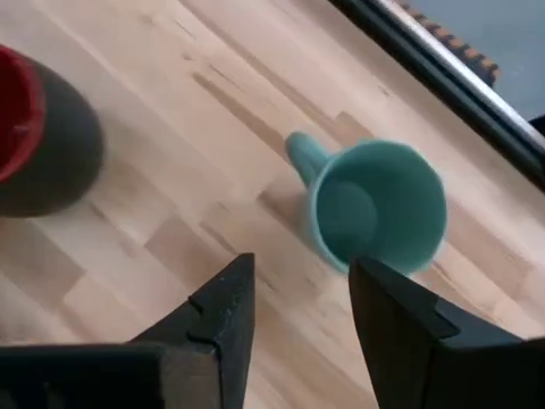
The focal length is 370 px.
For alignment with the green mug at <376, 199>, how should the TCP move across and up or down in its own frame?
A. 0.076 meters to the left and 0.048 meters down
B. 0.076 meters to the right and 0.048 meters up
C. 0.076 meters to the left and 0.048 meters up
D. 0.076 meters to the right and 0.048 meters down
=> D.
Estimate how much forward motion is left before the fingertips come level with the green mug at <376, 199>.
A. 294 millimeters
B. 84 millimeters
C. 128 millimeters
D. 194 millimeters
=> D.
